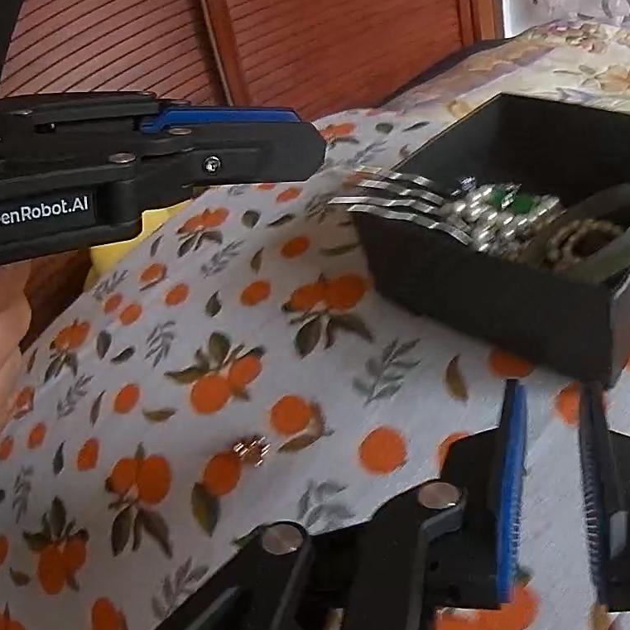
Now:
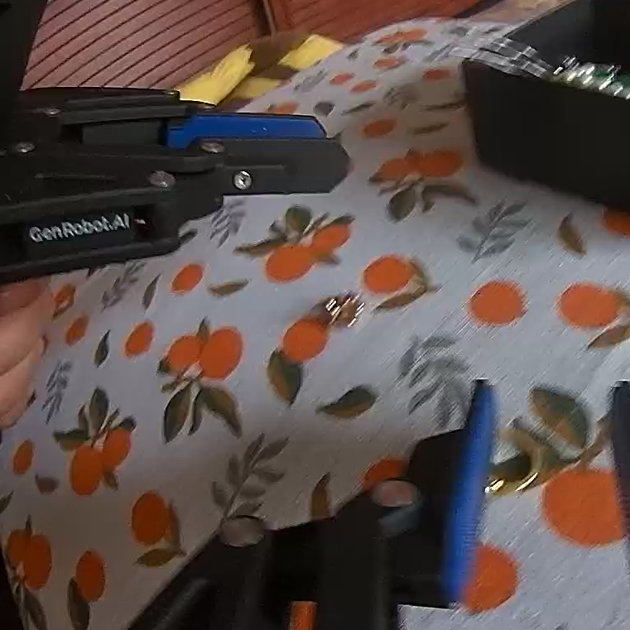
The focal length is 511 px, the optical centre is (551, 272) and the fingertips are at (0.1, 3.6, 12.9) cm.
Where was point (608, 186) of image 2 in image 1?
[493, 327]
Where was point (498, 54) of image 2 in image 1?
[384, 194]
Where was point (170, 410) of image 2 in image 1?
[116, 527]
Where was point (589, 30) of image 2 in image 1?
[491, 144]
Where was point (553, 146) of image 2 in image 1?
[437, 290]
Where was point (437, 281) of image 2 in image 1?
[332, 424]
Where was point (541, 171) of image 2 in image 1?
[431, 309]
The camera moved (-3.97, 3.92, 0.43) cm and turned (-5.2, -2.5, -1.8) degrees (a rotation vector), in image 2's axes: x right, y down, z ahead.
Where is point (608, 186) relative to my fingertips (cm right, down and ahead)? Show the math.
Same point in image 1: (493, 327)
Lens distortion: small
With the camera's turn undone = (493, 327) rotated by (5.2, 2.5, 1.8) degrees = (515, 279)
Parallax in x = 515 − 608 = -93 px
Pixels from centre = 515 − 551 = -36 px
Depth = (focal length × move right − pixels from centre × move ahead) / parallax = (511 × (-3.97) − (-36) × 0.43) / (-93) = (-2028.67 − (-15.48)) / (-93) = -2013.19 / (-93) = 21.6 cm
Right of the camera = (x − centre x) × depth / focal length = (608 − 551) × 21.6 / 511 = 2.4 cm
Down from the camera = (y − centre y) × depth / focal length = (186 − 272) × 21.6 / 511 = -3.6 cm
Offset = (right, down, depth) − fingertips = (2.4, -3.6, 21.6) − (0.1, 3.6, 12.9) = (2.3, -7.2, 8.7) cm
If I closed now, would that point be between the fingertips? no
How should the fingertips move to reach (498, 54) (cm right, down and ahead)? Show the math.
Same point in image 1: (384, 194)
Lens distortion: noticeable, but triangulation still works here
With the camera's turn undone = (384, 194) rotated by (5.2, 2.5, 1.8) degrees = (409, 142)
Parallax in x = 409 − 498 = -89 px
Pixels from centre = 409 − 551 = -142 px
Depth = (focal length × move right − pixels from centre × move ahead) / parallax = (511 × (-3.97) − (-142) × 0.43) / (-89) = (-2028.67 − (-61.06)) / (-89) = -1967.61 / (-89) = 22.1 cm
Right of the camera ≈ -2.5 cm
Down from the camera ≈ -10.1 cm
Offset = (right, down, depth) − fingertips = (-2.5, -10.1, 22.1) − (0.1, 3.6, 12.9) = (-2.6, -13.7, 9.2) cm
If I closed now, would that point be between the fingertips? no
